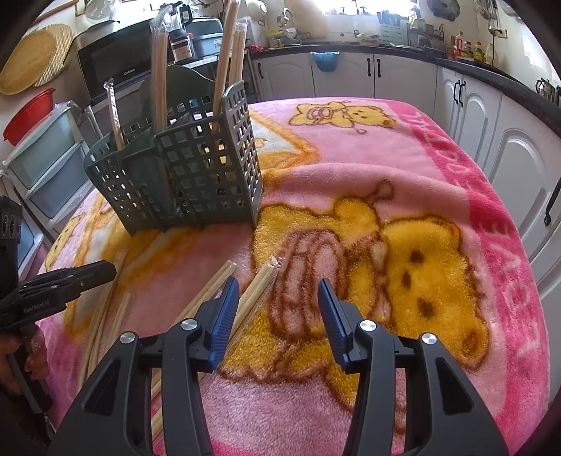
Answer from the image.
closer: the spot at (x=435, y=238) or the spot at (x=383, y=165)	the spot at (x=435, y=238)
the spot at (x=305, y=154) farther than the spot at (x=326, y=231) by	9.4 centimetres
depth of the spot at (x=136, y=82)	57.0 centimetres
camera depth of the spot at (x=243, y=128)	16.8 centimetres
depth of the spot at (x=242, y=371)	11.5 centimetres
